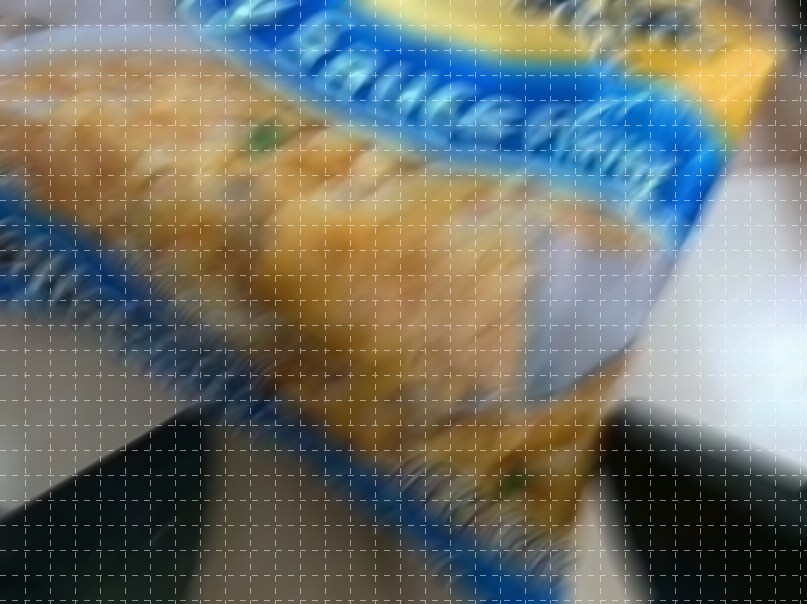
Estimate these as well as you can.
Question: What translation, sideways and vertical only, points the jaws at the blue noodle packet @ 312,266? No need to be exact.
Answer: Left: 2 cm / up: 3 cm

